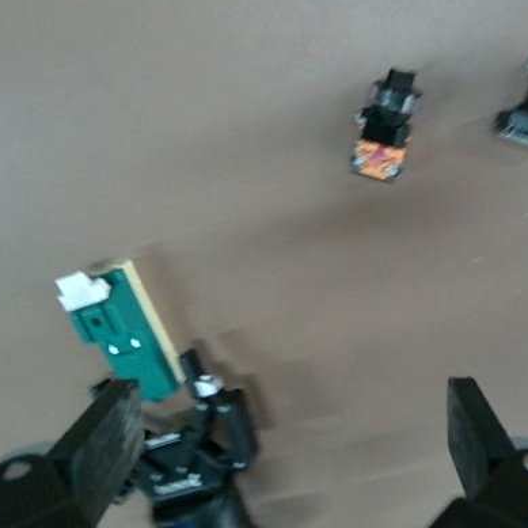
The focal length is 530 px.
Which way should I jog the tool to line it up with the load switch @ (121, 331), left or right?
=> left
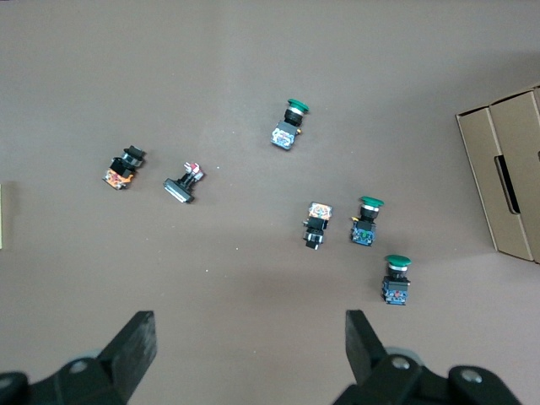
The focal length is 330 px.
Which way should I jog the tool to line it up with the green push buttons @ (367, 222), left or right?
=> right
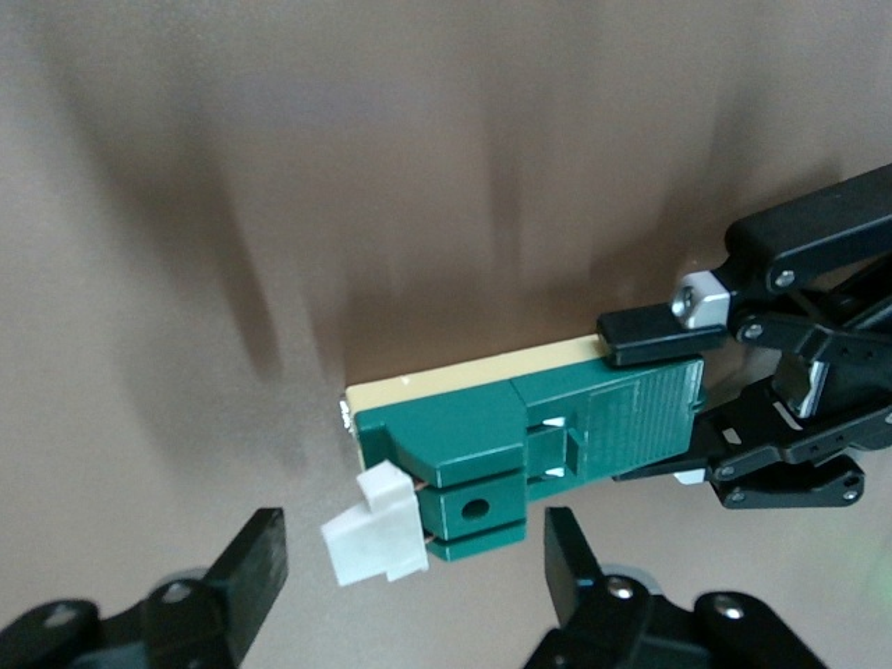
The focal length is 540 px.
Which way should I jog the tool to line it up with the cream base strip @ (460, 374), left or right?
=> right
